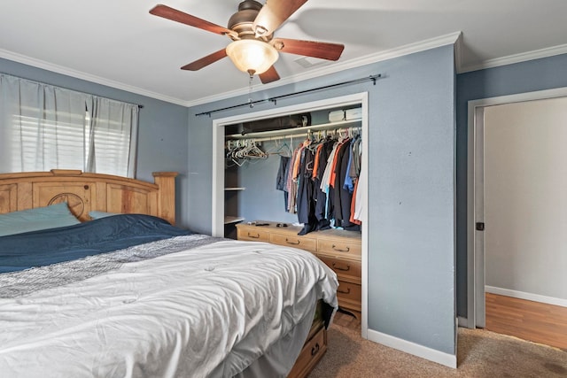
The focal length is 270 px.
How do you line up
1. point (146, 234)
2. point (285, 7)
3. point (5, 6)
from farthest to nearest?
1. point (146, 234)
2. point (5, 6)
3. point (285, 7)

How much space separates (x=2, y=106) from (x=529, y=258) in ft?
17.5

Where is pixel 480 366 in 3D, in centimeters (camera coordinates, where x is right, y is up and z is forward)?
(140, -126, 196)

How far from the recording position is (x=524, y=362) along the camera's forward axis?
78.1 inches

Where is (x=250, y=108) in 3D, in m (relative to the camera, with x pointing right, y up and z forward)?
(-0.37, 0.91, 3.08)

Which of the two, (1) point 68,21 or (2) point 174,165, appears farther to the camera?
(2) point 174,165

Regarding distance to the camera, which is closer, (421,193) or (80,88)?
(421,193)

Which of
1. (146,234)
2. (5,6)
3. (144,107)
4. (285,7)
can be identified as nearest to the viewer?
(285,7)

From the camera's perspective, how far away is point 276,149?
3.78m

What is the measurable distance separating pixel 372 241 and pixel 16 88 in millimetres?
3234

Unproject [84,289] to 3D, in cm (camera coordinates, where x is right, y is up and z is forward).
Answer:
(-86, -44, 119)

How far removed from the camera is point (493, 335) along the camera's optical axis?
2.35m

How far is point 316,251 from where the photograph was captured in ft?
9.61

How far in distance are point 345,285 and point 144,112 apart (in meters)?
2.94

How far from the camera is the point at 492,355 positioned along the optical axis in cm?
207

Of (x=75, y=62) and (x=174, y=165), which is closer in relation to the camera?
(x=75, y=62)

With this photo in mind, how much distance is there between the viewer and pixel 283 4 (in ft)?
3.88

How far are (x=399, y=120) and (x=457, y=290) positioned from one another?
1.65 metres

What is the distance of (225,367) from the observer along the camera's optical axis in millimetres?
1078

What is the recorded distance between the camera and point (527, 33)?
6.18 ft

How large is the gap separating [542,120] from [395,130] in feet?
7.16

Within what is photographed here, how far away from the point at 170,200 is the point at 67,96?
1.39 meters

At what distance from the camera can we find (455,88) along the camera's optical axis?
227 cm
